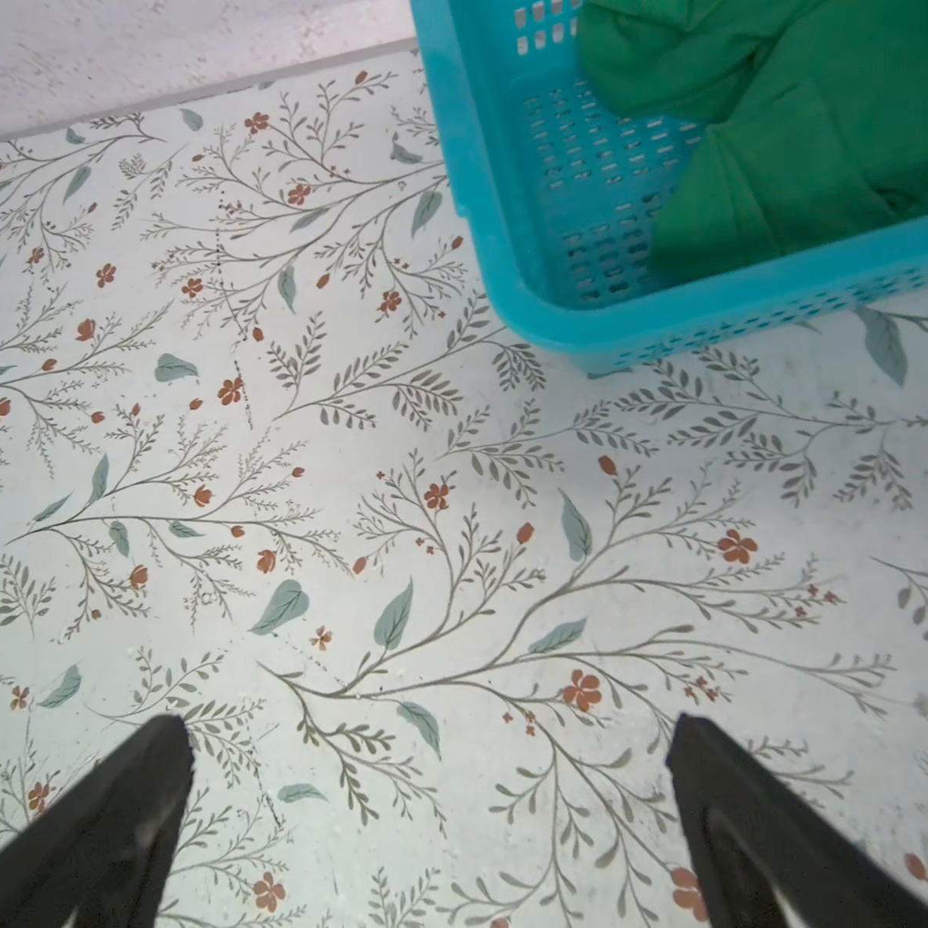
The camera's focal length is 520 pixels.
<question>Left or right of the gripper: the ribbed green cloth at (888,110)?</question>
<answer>Right, I think.</answer>
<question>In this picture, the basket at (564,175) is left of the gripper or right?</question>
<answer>For the basket at (564,175), it's right.</answer>
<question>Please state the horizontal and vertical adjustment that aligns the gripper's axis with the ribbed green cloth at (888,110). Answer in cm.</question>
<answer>It's 19.9 cm right and 11.0 cm up.</answer>
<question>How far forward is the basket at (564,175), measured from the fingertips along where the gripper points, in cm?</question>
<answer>26.5 cm.</answer>
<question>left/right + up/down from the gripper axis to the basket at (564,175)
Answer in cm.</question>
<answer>You'd move 7.8 cm right and 8.6 cm up.</answer>
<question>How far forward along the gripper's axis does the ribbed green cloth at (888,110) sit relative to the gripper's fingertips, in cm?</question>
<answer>Something like 19.7 cm.</answer>
